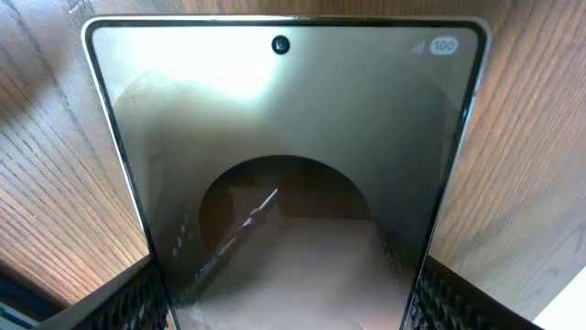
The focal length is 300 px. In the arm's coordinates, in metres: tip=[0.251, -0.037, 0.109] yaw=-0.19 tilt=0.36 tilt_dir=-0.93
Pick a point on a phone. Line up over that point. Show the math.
Phone: at (287, 118)
Going straight down, the gripper lands at: (292, 270)
Gap right in the image: about 0.000 m
Gap up in the image: about 0.053 m
Image right, in the arm's axes = (cos(yaw), sin(yaw)) = (cos(-0.19), sin(-0.19)) = (0.982, -0.189)
Image up, in the arm's axes = (-sin(yaw), cos(yaw)) = (0.189, 0.982)
Move = gap right * image right + gap up * image up = 0.000 * (0.982, -0.189) + 0.053 * (0.189, 0.982) = (0.010, 0.052) m
Goal = tip + move = (0.251, -0.037) + (0.010, 0.052) = (0.261, 0.015) m
Distance to move = sqrt(0.010^2 + 0.052^2) = 0.053 m
Already lined up (within 0.02 m)? 0.053 >= 0.02, so no
